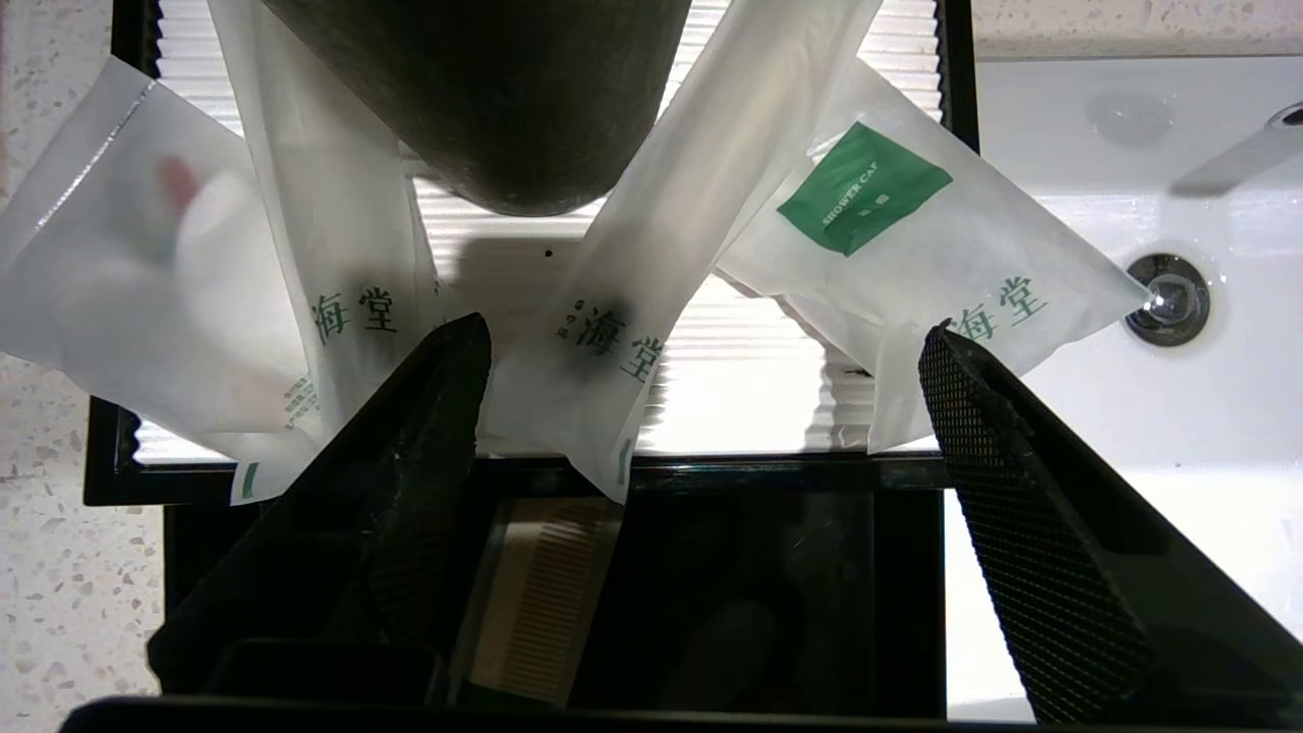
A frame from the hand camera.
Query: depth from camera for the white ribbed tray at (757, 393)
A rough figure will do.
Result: 16 centimeters
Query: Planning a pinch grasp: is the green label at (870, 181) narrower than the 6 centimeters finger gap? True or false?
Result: true
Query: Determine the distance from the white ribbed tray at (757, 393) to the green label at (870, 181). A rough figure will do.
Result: 6 centimeters
